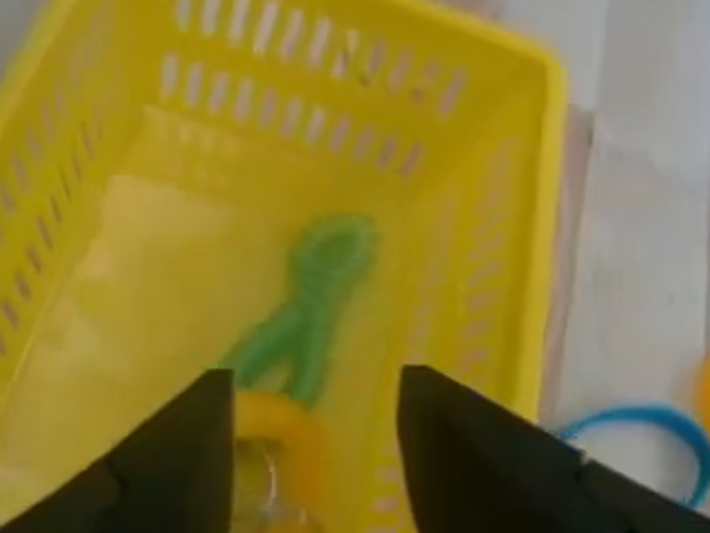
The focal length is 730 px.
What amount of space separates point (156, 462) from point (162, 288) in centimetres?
11.6

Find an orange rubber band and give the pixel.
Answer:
(266, 502)

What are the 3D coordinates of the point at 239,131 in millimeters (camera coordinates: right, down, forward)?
(-34, -38, 206)

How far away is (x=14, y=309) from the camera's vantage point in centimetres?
15.6

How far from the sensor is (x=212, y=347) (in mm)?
180

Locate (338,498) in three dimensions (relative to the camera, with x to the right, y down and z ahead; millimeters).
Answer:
(-5, 55, 174)

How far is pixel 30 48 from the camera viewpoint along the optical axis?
0.137 metres

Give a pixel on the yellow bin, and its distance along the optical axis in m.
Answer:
(52, 246), 0.168 m

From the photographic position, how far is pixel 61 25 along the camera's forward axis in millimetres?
142

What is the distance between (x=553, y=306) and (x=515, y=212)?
0.212 feet

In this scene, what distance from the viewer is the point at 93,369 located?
0.549 feet

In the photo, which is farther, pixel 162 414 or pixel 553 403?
pixel 553 403

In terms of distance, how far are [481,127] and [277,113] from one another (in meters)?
0.055

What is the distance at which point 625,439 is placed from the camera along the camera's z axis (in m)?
0.209

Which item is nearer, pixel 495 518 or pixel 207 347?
pixel 495 518

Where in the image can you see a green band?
[308, 300]

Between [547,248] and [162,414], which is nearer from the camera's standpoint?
[162,414]

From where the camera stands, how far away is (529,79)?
180mm

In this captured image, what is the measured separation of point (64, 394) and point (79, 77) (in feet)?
0.240

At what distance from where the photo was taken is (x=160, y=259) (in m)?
0.186
